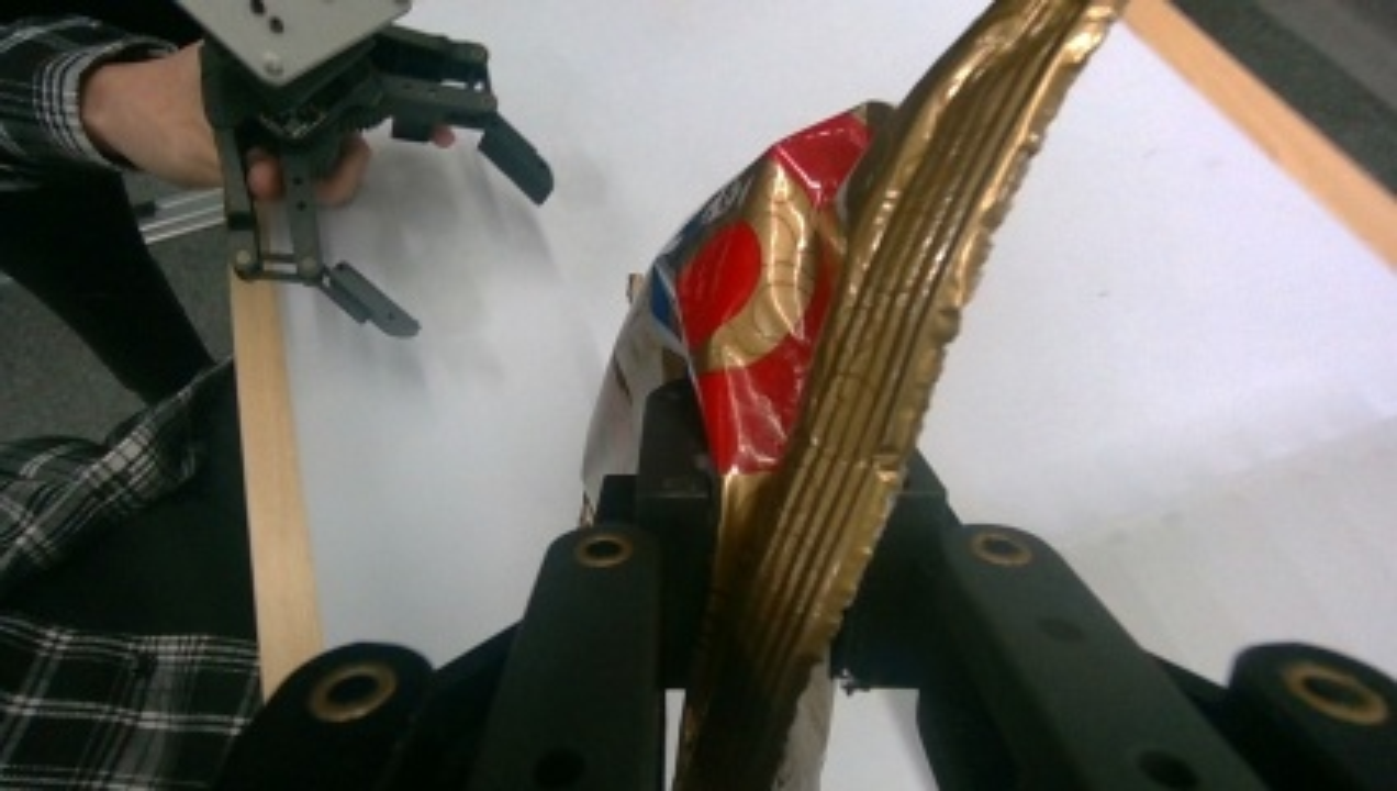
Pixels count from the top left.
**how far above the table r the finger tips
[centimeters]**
18.3cm

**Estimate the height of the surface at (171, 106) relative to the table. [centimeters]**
9.1cm

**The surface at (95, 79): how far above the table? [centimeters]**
8.9cm

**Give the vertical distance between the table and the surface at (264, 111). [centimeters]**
9.8cm

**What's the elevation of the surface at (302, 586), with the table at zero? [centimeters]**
0.0cm

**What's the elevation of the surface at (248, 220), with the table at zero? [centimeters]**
7.8cm

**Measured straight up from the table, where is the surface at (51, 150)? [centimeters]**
6.7cm

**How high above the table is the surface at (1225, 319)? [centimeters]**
0.0cm

